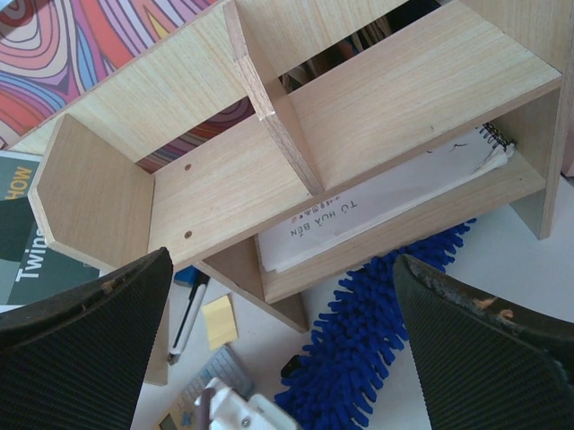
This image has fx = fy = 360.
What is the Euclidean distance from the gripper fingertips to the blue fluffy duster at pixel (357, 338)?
approximately 0.237 m

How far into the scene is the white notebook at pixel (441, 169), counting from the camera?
approximately 0.369 m

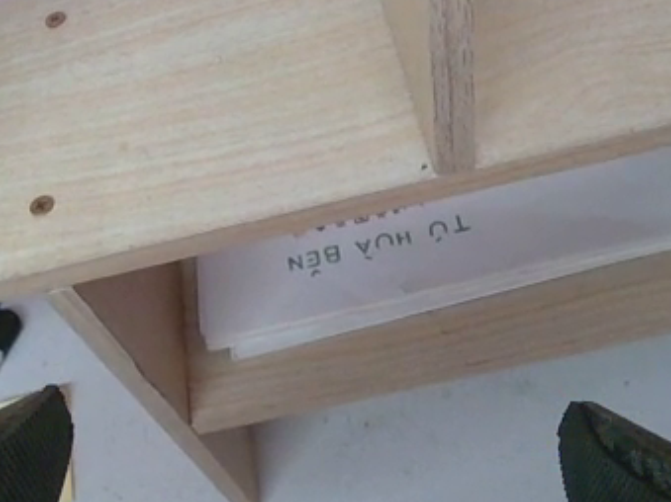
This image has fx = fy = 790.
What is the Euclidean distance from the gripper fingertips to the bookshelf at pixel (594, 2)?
approximately 0.184 m

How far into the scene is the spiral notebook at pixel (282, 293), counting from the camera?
approximately 0.355 m

